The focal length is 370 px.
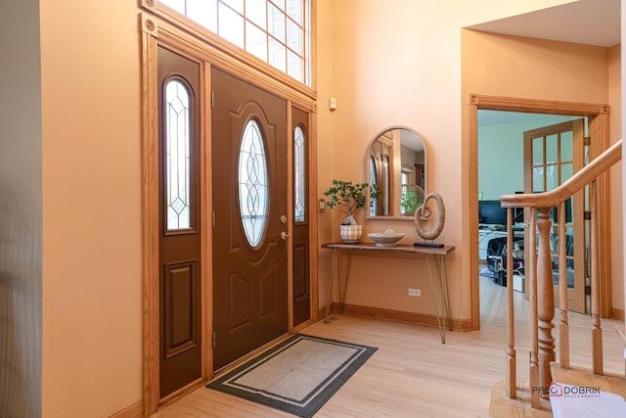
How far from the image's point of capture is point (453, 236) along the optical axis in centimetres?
349

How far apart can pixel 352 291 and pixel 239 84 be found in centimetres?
242

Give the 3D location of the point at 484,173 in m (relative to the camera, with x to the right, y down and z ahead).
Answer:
(3.50, -0.72, 7.49)

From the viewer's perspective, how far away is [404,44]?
373 centimetres

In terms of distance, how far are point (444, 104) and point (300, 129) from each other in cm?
141

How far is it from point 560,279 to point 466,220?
184cm

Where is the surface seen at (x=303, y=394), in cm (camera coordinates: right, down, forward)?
(-6, 115, 227)

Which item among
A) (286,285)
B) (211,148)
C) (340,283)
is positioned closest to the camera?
(211,148)

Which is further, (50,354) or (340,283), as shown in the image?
(340,283)

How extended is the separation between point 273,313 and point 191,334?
94 cm

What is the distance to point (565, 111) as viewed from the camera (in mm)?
3699

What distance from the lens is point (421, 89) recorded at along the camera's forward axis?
3648 mm

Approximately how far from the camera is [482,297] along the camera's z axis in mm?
4801

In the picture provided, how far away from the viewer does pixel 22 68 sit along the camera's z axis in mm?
1670

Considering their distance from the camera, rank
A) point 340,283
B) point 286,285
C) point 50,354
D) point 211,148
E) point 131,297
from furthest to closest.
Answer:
1. point 340,283
2. point 286,285
3. point 211,148
4. point 131,297
5. point 50,354

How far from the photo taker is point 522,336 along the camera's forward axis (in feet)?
10.8

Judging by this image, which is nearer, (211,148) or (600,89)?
(211,148)

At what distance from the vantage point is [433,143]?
141 inches

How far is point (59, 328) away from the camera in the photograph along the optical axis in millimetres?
1668

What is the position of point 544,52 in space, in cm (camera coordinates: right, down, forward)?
(228, -154, 362)

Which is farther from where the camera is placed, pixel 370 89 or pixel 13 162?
pixel 370 89

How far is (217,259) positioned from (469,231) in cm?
233

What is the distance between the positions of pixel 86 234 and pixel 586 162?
15.0 feet
